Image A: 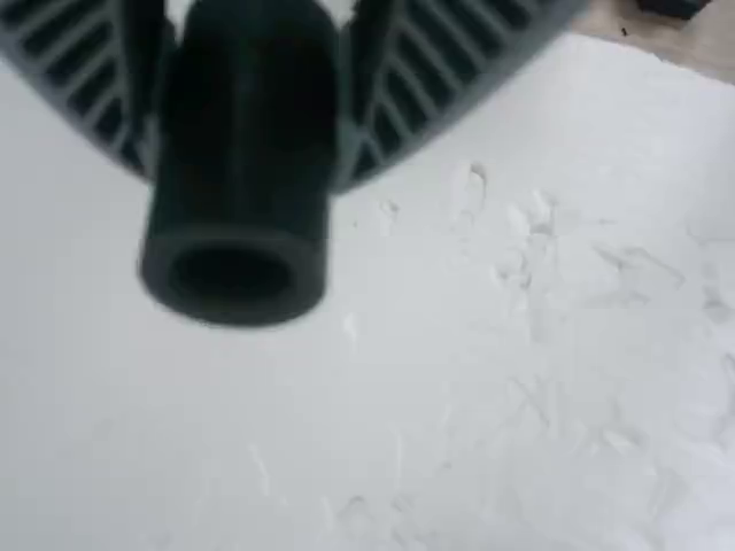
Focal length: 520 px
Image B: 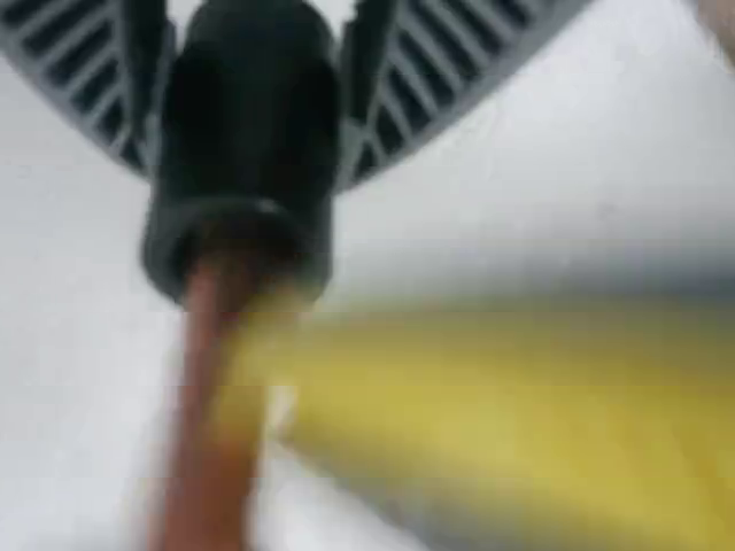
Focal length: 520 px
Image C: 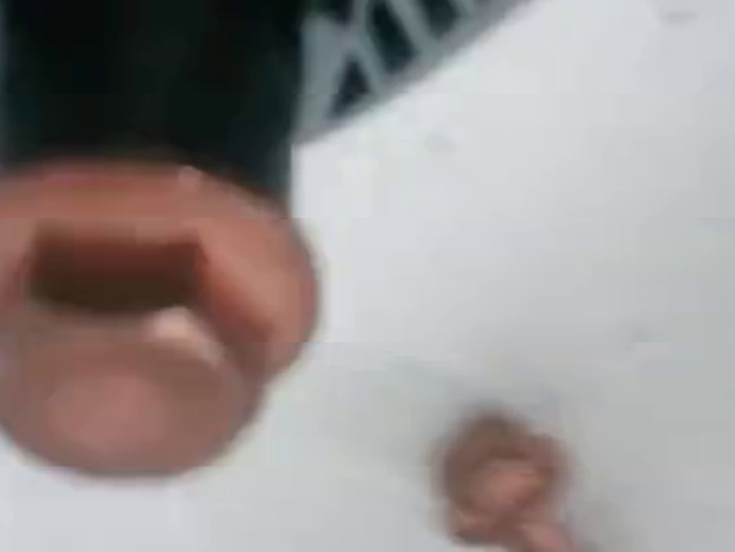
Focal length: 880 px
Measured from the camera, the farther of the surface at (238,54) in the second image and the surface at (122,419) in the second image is the surface at (122,419) in the second image.
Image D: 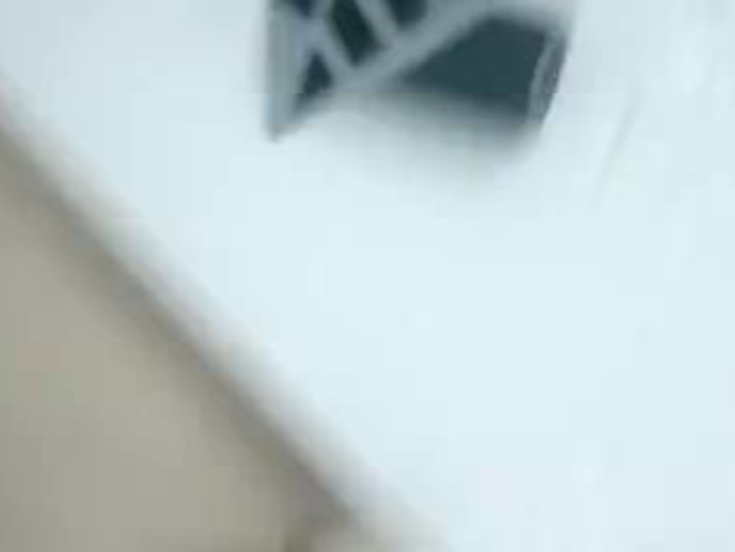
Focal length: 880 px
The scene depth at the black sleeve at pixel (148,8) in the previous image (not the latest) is 4.1 inches.
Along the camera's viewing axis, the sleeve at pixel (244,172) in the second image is 2.3 inches out.
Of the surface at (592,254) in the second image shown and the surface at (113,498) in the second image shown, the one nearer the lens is the surface at (113,498) in the second image shown.
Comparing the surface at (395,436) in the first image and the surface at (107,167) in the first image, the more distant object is the surface at (395,436) in the first image.
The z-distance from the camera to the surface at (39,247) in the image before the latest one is 3.8 inches.
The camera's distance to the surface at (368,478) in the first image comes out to 10.0 inches.
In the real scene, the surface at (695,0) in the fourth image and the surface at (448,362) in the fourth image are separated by 5.9 inches, point to point.
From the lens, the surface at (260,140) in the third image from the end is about 2.4 inches away.
